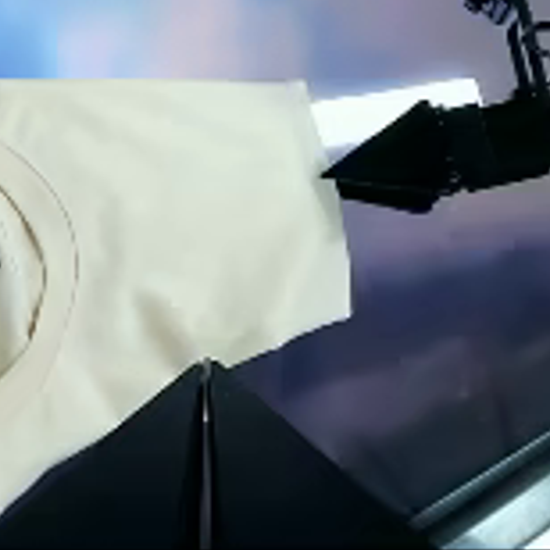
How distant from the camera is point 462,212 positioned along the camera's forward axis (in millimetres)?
748

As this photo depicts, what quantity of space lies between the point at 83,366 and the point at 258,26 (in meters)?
0.28

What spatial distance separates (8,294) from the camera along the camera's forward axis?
1.532 feet

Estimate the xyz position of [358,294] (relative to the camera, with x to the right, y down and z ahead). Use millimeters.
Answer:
(63, 15, 659)

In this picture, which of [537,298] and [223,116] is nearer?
[223,116]

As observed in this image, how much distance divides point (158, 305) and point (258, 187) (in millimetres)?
122

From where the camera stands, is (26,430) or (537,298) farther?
(537,298)

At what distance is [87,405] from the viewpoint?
49.2cm

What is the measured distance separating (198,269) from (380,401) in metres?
0.20

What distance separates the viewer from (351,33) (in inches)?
26.70

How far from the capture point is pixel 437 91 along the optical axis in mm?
740

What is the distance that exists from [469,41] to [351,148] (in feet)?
0.64

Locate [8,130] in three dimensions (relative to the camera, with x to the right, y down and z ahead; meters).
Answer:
(-0.152, -0.083, 0.481)

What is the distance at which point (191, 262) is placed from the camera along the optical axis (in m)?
0.55

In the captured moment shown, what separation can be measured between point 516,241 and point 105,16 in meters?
0.44

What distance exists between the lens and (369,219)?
2.206 feet

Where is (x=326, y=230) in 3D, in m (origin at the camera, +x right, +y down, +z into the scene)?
(0.038, -0.033, 0.636)

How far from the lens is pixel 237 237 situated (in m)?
0.58

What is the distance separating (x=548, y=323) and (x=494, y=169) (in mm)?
286

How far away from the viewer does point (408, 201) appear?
62.6cm
